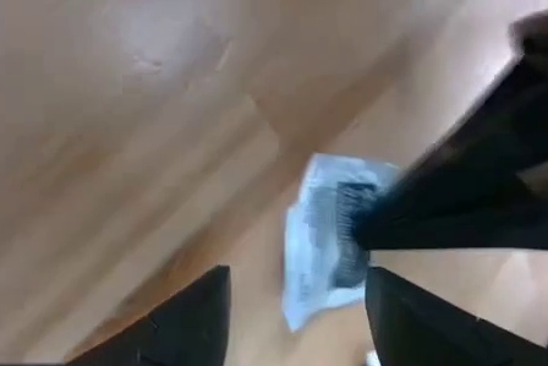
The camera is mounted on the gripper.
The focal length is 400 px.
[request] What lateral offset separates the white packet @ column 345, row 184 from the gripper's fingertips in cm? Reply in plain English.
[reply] Roughly 1.7cm to the right for the white packet @ column 345, row 184.
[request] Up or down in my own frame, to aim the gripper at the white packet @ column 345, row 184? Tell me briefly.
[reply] Move up.
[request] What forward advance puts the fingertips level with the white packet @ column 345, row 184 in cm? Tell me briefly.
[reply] The white packet @ column 345, row 184 is 3.1cm ahead.
